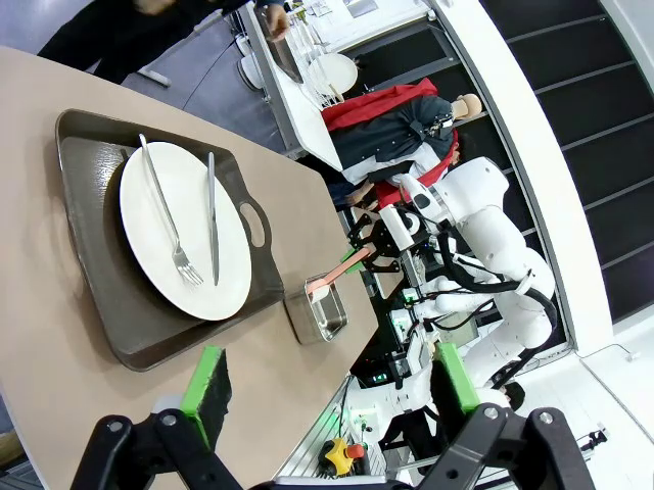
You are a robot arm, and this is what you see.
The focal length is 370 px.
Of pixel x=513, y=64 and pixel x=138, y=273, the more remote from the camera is pixel x=513, y=64.
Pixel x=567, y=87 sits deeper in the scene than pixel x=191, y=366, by 328.1 cm.
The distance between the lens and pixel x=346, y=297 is 106.3 cm.
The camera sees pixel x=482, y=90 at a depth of 417.4 cm.
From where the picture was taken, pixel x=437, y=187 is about 65.8 cm away.
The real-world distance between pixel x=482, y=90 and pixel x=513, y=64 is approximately 54.9 cm.
